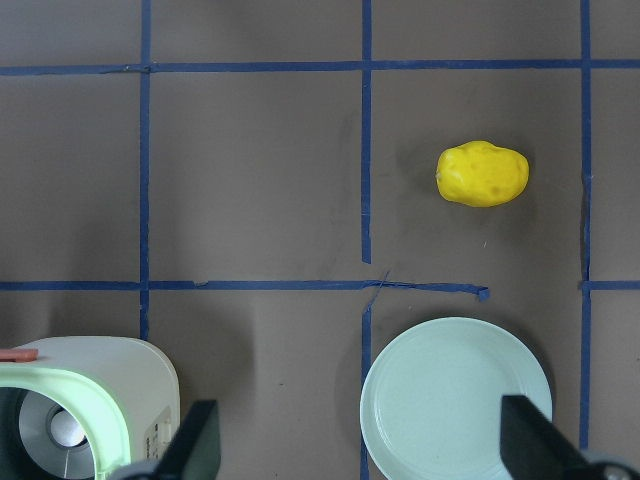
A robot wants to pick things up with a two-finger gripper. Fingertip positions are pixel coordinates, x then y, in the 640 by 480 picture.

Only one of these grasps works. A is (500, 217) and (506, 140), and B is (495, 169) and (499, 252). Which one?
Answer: A

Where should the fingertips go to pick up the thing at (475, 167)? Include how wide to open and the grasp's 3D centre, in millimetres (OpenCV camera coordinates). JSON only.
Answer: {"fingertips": [[479, 133], [479, 216]], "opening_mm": 86, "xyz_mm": [162, -67, 478]}

